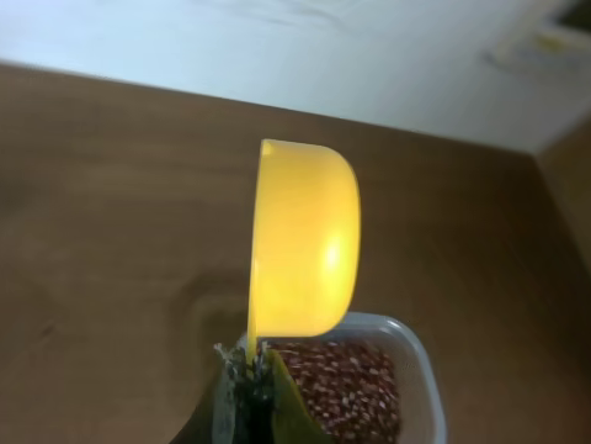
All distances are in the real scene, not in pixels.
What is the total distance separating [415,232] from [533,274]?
0.571ft

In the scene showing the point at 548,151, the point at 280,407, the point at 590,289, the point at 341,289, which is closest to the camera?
the point at 280,407

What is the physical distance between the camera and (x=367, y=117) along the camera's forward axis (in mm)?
558

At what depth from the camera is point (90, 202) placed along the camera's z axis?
0.36 meters

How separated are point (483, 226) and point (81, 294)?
1.590ft

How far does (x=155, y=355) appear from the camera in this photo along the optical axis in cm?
31.8

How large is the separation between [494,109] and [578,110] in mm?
133

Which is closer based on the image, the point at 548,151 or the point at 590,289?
the point at 590,289

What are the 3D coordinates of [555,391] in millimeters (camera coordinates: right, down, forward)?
(281, 184, 459)

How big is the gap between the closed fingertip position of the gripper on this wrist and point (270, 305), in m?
0.01

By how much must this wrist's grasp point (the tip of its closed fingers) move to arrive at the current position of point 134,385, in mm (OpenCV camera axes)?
(-117, 94, 208)

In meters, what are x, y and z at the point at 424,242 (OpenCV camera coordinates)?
(0.152, 0.024, 0.494)

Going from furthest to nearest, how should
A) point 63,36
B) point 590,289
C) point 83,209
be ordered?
point 590,289
point 63,36
point 83,209

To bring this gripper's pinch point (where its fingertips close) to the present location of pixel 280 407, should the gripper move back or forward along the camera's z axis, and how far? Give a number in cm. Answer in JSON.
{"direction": "back", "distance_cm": 3.0}

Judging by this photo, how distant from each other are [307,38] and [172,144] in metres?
0.18

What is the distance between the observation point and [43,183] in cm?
35.0

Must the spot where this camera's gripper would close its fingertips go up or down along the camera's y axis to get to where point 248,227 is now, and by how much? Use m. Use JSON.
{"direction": "up", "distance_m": 0.029}

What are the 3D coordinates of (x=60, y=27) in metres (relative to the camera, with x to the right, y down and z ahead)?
(-0.231, -0.191, 0.371)

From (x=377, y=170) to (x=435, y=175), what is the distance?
0.09 meters

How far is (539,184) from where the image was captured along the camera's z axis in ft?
2.12

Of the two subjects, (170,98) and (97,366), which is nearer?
(97,366)

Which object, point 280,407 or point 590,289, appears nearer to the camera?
point 280,407

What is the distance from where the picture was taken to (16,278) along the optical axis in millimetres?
305

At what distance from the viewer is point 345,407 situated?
1.058 feet

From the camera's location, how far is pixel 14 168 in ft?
1.14

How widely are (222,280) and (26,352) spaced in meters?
0.17

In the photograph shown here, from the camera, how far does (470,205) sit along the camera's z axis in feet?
1.83
